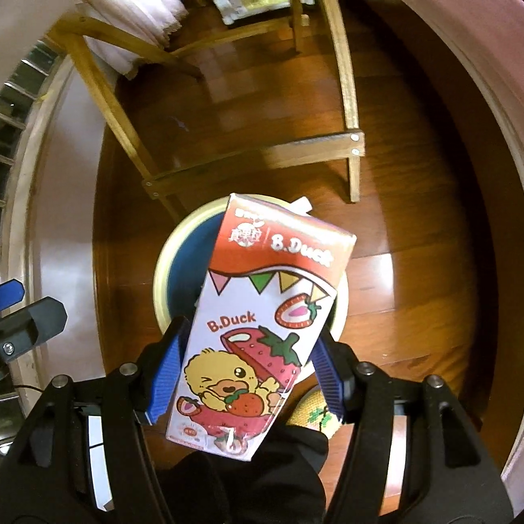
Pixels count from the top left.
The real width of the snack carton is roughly 0.052 meters.
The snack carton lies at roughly 0.099 meters from the camera.
